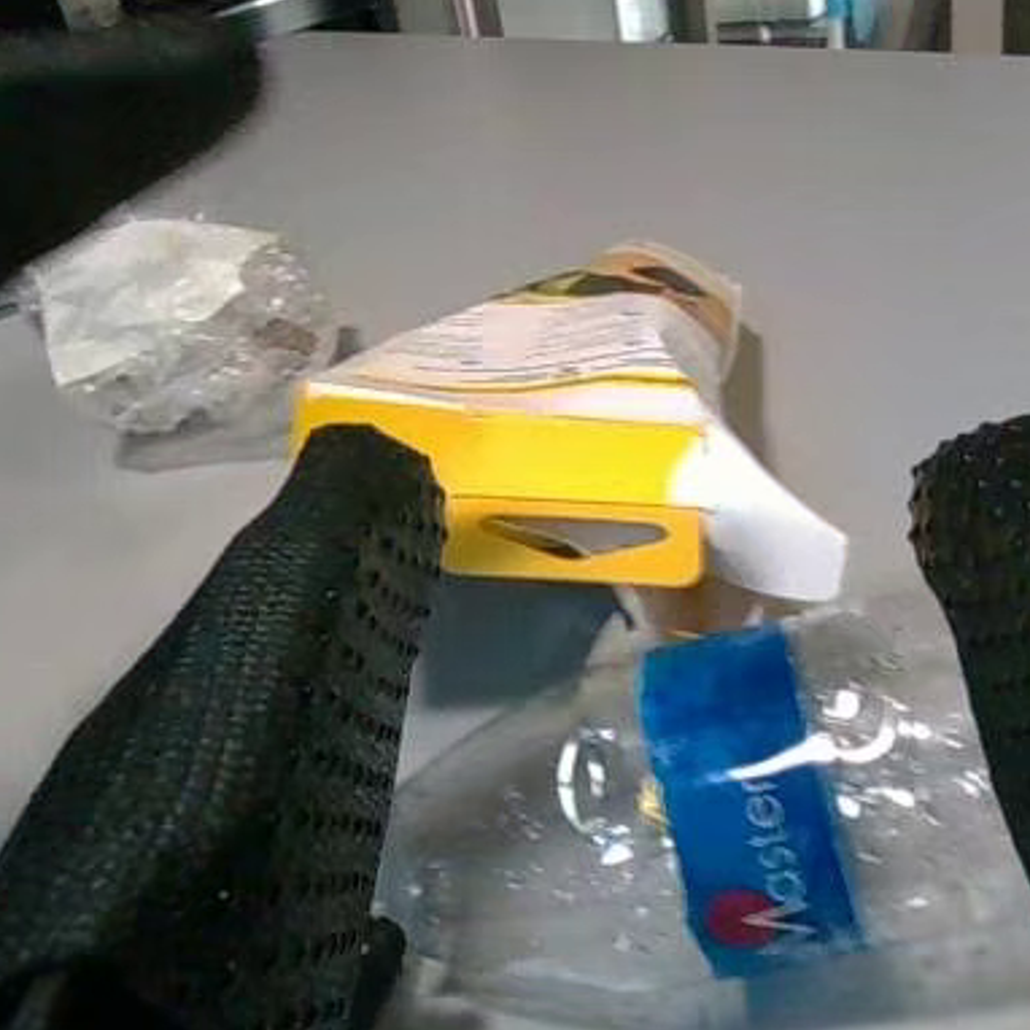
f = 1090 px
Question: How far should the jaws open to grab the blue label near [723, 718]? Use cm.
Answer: 2.2 centimeters

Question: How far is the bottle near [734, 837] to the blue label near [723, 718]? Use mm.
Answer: 16 millimeters

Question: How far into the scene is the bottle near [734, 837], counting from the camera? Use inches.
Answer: 6.0 inches

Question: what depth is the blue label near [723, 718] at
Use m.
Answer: 0.161 meters

